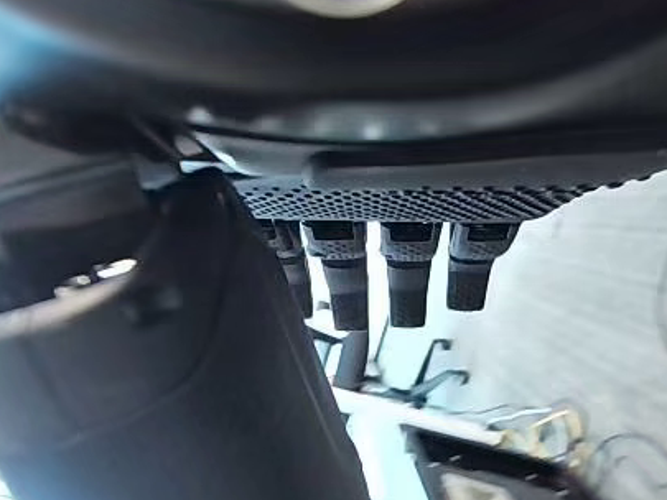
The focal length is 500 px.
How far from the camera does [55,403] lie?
0.053 metres

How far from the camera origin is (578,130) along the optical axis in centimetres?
5.7

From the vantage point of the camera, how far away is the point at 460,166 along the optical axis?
0.062 meters

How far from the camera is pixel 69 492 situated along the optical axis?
0.182 feet

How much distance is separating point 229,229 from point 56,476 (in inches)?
1.24

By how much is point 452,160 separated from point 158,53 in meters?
0.034

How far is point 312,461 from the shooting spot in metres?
0.066

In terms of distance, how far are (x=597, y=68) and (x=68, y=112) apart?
0.177 feet

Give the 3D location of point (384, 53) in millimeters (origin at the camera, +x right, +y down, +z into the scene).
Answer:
(5, -19, 48)

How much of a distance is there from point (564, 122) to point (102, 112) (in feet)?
0.164

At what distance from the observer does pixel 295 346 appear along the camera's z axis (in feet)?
0.220

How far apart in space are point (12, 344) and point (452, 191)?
0.058 metres

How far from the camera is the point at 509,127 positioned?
0.055 metres

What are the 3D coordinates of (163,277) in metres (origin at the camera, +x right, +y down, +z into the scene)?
(-0.018, 0.003, 0.054)

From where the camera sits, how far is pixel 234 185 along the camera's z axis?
71 mm

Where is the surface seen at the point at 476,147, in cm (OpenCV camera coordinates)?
(1.8, -1.3, 5.9)

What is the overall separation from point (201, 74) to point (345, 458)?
2.11 inches

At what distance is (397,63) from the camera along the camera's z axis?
0.048m
